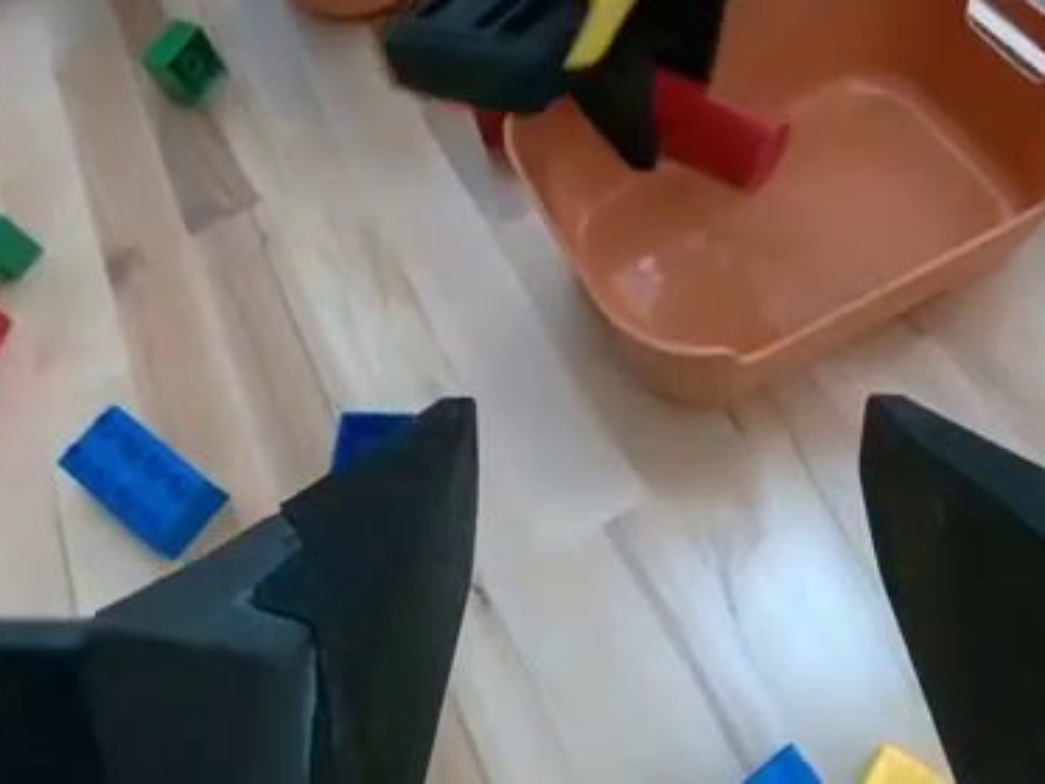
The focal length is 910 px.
[request] Could you tell me the width of the blue block @ column 158, row 494? Reply in plain English.
[reply] It measures about 3.2 centimeters.
[request] From the camera, how far is the blue block @ column 158, row 494? Reply in plain English.
[reply] It's 35.9 centimeters away.
